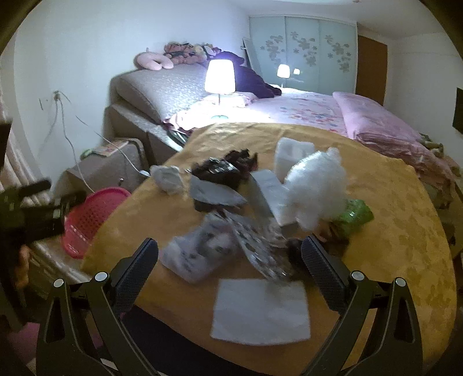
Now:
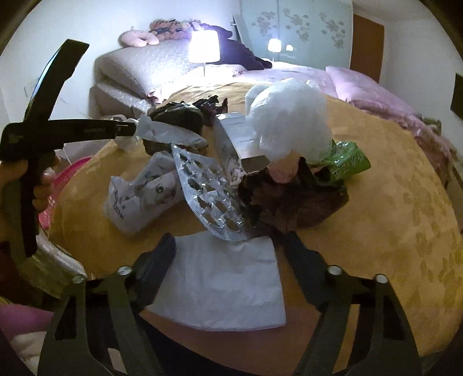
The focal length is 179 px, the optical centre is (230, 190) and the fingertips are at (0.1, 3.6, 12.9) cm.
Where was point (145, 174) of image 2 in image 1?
[200, 233]
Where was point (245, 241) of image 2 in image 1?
[286, 285]
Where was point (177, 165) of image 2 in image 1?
[233, 231]
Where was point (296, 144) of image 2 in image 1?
[324, 214]
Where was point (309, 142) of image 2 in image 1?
[332, 211]
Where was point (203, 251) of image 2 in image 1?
[258, 293]
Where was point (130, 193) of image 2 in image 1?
[194, 252]
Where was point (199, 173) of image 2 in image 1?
[248, 236]
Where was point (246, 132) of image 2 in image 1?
[280, 196]
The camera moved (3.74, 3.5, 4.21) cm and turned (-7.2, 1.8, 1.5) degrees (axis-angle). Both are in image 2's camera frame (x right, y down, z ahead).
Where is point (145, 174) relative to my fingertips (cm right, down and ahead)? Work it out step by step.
Match in image 1: (200, 233)
Lens distortion: too large to triangulate
Depth by eye ≈ 13.3 cm
Right of the camera ≈ -6.9 cm
Down from the camera ≈ -1.3 cm
From the fingertips = (right, down, depth) - fingertips = (-6.9, -1.3, 13.3) - (0.1, 3.6, 12.9) = (-7.0, -4.9, 0.4) cm
Is that point where the fingertips would close? no
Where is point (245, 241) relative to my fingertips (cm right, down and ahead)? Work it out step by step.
Match in image 1: (286, 285)
Lens distortion: too large to triangulate
Depth by eye ≈ 11.1 cm
Right of the camera ≈ 1.0 cm
Down from the camera ≈ 3.3 cm
From the fingertips = (right, down, depth) - fingertips = (1.0, 3.3, 11.1) - (0.1, 3.6, 12.9) = (0.9, -0.3, -1.8) cm
Is that point where the fingertips would close? yes
